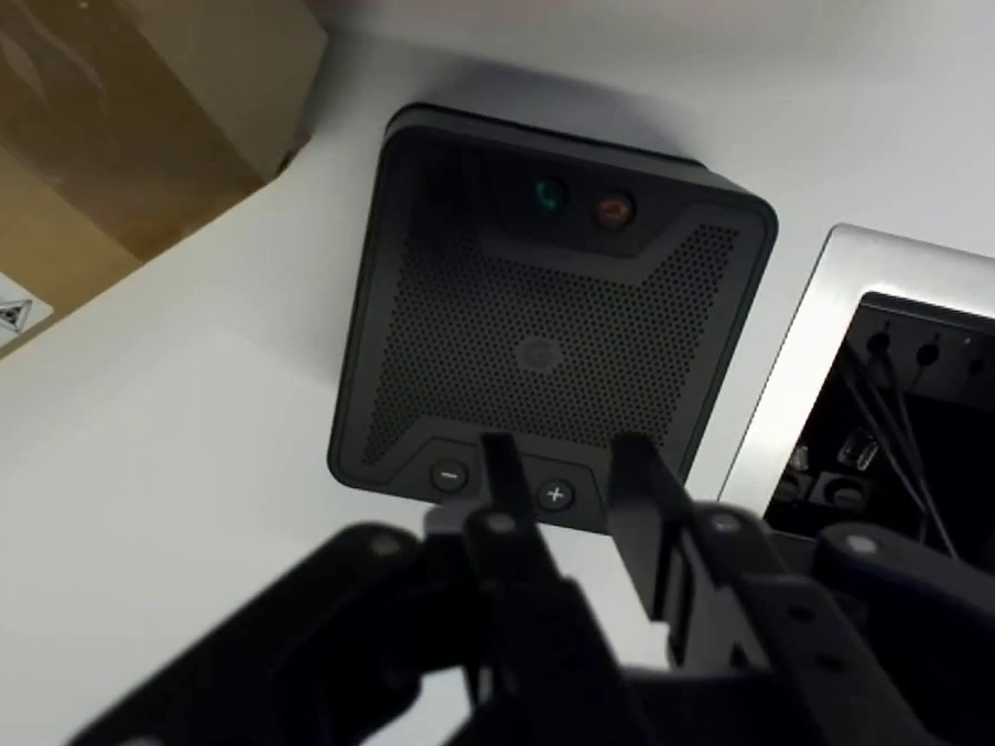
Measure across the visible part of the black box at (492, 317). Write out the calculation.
Real size: about 11.9 cm
Edge pixels: (356, 289), (728, 366)
Size in the image = sqrt((728 - 356)^2 + (366 - 289)^2) = 380 px
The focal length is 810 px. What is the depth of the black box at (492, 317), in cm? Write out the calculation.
Distance = focal length * real size / size in the image = 810 * 11.9 / 380 = 25.4 cm
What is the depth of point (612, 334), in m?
0.25
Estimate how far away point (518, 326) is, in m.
0.24
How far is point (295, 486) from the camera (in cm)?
35.1
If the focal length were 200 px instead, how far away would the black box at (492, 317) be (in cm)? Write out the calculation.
Distance = focal length * real size / size in the image = 200 * 11.9 / 380 = 6.3 cm
